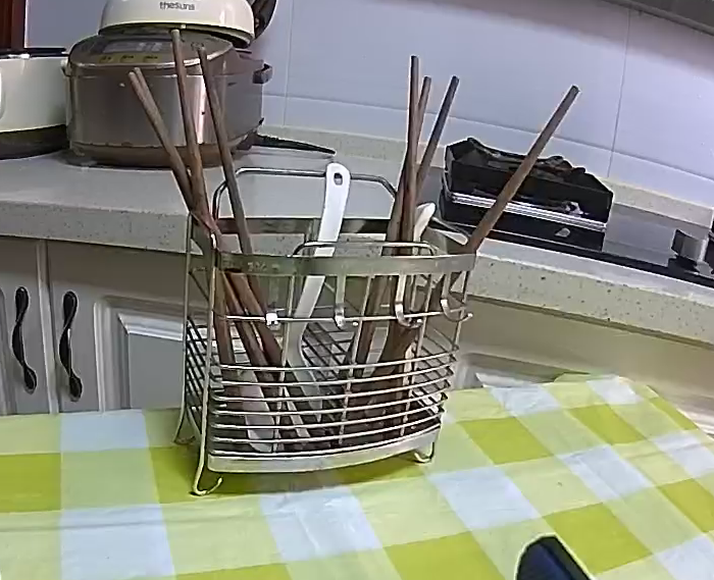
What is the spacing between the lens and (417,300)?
34.2 cm

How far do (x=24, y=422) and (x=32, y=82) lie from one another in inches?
25.82

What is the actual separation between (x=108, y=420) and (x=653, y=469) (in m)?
0.409

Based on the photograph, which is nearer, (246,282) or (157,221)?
(246,282)

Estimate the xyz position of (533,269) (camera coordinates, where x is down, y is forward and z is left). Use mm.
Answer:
(-21, 558, -161)

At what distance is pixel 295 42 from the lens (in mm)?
1083

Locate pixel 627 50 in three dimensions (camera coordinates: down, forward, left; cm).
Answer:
(-44.7, 102.6, -50.7)

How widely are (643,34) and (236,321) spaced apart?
3.415ft

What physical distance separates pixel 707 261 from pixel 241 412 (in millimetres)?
653

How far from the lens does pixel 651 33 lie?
1008mm

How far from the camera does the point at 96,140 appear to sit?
0.776m

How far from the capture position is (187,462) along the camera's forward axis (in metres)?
0.368

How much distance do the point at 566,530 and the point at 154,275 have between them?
0.458m

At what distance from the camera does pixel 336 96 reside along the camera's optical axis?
1108 millimetres

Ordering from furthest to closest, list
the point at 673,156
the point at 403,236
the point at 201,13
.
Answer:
the point at 673,156 → the point at 201,13 → the point at 403,236

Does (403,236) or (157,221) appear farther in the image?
(157,221)

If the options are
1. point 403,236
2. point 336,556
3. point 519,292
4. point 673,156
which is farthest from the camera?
point 673,156

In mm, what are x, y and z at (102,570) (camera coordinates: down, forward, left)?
(137, 269, 123)

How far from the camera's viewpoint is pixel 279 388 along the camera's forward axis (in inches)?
13.47

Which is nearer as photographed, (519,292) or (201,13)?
(519,292)

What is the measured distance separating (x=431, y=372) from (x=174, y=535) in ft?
0.580

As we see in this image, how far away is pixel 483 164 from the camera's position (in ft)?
2.520

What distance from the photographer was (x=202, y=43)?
765 mm
